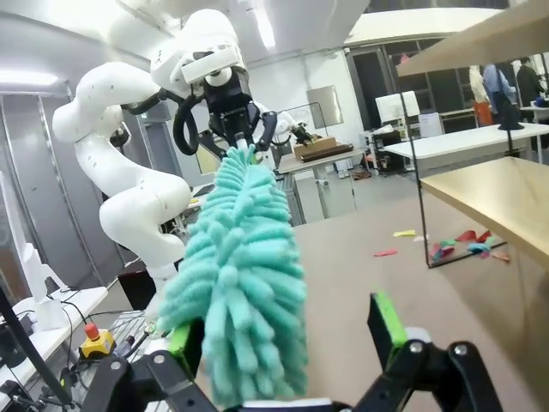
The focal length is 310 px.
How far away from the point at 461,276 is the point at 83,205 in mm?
4335

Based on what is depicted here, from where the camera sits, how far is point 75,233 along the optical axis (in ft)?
11.26

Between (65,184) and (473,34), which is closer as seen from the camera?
(473,34)

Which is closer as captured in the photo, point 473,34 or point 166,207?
point 473,34

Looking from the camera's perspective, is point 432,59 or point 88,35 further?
point 88,35

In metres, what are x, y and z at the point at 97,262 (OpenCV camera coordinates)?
(-2.414, 0.632, 3.719)

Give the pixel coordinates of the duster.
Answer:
(241,275)

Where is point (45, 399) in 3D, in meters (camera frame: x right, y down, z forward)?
(-0.466, 0.373, 0.418)

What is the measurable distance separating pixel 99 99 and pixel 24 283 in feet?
9.76

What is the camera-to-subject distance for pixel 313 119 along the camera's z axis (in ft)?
18.85

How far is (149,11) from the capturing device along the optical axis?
2.34 metres

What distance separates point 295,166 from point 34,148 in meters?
3.18

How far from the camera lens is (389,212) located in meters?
0.81

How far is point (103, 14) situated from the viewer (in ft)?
6.31

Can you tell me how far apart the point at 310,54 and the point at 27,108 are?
495.5 cm

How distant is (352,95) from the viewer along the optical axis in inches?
225.84

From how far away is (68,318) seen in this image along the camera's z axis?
2.371 ft

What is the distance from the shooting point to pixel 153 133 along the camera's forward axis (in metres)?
5.19
